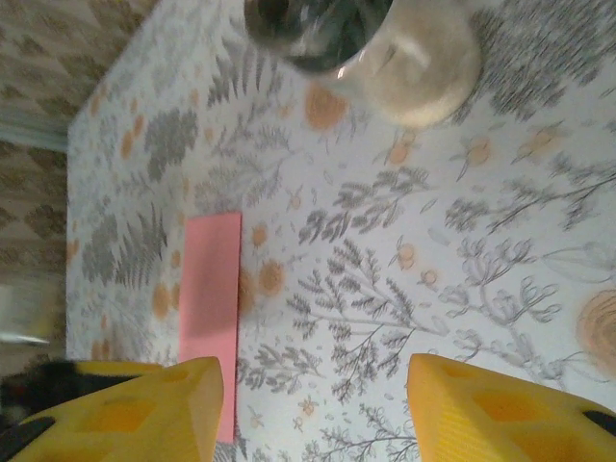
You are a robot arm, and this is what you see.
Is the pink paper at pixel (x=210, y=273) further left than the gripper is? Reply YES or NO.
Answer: YES.
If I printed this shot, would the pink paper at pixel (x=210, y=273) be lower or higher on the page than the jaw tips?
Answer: In the shot, the pink paper at pixel (x=210, y=273) appears higher than the jaw tips.
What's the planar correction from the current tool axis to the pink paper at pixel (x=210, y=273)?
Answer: It's 9.5 cm left and 11.6 cm down.
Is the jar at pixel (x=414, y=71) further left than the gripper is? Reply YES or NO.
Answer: NO.
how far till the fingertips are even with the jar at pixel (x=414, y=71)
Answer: Close to 11.0 cm.
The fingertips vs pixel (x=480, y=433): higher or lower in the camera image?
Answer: In the camera image, the fingertips appear higher than pixel (x=480, y=433).
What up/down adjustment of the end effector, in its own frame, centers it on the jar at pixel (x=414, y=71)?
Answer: Shift 6.5 cm up.
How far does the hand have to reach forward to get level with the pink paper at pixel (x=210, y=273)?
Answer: 23.7 cm more.
